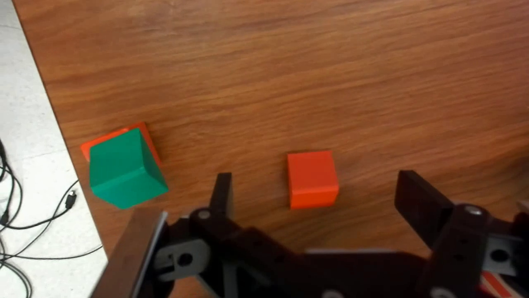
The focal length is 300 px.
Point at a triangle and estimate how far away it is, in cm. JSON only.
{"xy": [313, 173], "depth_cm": 19.2}
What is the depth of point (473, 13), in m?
0.182
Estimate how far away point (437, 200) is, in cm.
12.4
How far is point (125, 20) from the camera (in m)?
0.177
